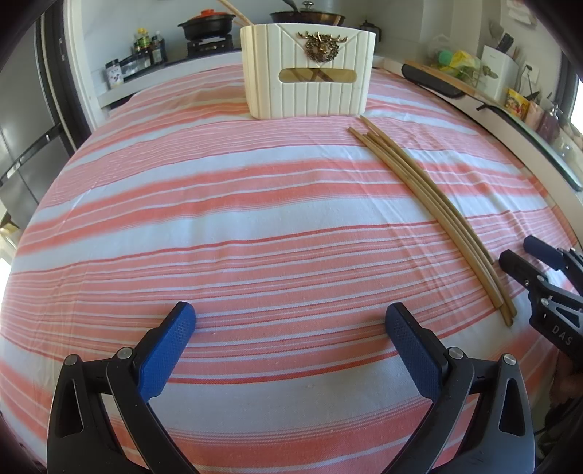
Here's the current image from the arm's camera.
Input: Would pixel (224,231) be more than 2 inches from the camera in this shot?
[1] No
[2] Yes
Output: [2] Yes
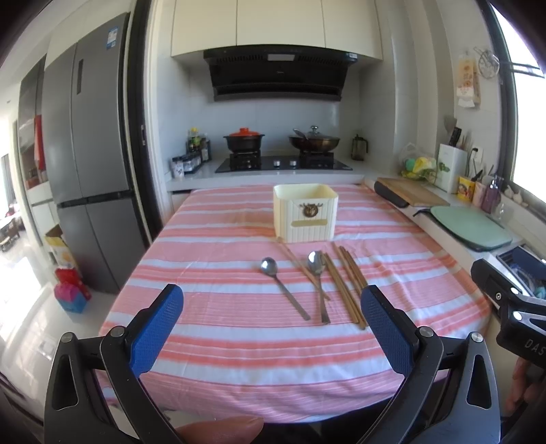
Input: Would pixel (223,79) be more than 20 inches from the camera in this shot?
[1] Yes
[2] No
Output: [1] Yes
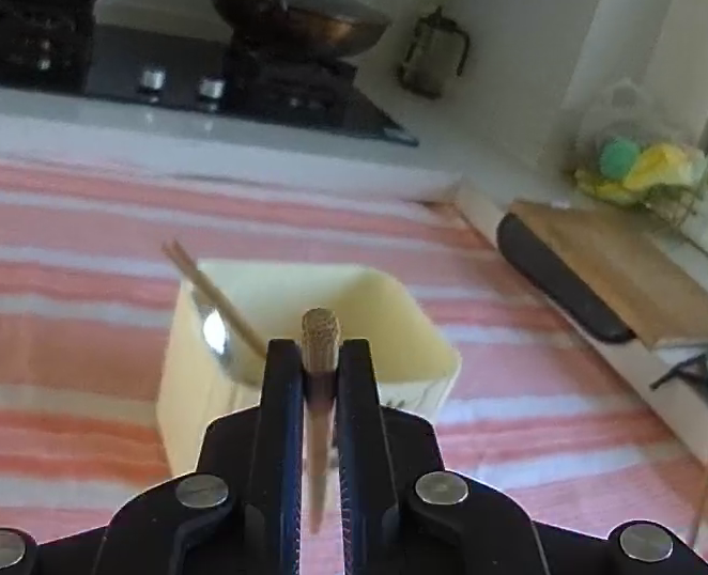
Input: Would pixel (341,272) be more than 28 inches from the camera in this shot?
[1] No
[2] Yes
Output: [1] No
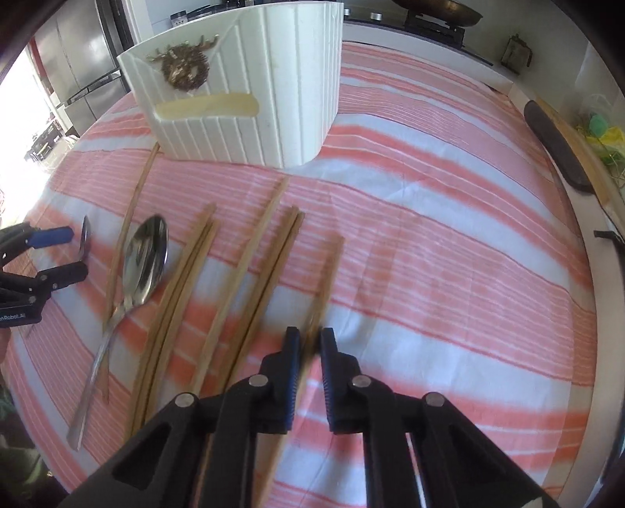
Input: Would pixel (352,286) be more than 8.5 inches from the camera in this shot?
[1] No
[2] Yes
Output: [1] No
